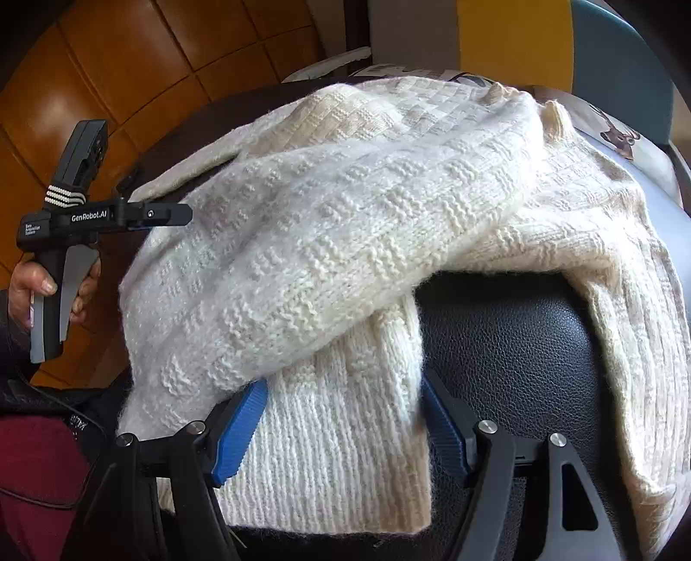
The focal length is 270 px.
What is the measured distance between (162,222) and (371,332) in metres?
0.172

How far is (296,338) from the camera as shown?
0.342 ft

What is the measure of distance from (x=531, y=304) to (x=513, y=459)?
0.107 meters

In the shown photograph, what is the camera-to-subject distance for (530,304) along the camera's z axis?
12.8 cm

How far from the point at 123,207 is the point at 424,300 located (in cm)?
20.8

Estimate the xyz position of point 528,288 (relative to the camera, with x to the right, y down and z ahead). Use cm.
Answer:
(11.5, -0.7, 13.2)

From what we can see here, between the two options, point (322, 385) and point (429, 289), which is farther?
point (429, 289)

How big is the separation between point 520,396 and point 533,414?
0.044 feet

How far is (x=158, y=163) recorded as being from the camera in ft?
1.631

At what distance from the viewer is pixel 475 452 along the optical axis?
63 millimetres

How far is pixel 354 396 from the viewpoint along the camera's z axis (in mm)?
115

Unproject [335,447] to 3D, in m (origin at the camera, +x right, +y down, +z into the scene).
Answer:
(-0.002, 0.067, 0.108)

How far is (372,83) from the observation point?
0.290 metres

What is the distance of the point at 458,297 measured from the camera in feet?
0.469

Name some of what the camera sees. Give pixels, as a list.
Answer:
- ribbed cuff (337, 458)
- orange tiled floor (130, 56)
- sweater (346, 225)

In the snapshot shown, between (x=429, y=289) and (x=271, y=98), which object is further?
(x=271, y=98)

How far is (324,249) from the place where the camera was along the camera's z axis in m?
0.104

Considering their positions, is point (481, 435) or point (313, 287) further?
point (313, 287)
